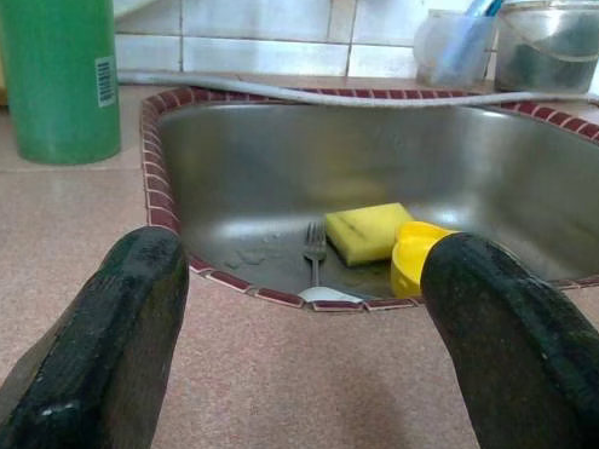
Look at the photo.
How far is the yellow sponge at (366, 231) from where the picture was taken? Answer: Close to 51.9 centimetres.
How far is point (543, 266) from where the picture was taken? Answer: Close to 51.1 centimetres.
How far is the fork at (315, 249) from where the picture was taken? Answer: Close to 52.0 centimetres.
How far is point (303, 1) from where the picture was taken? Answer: Close to 52.0 centimetres.
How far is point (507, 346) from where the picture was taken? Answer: Close to 7.5 centimetres.
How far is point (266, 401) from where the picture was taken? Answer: Close to 13.8 centimetres.
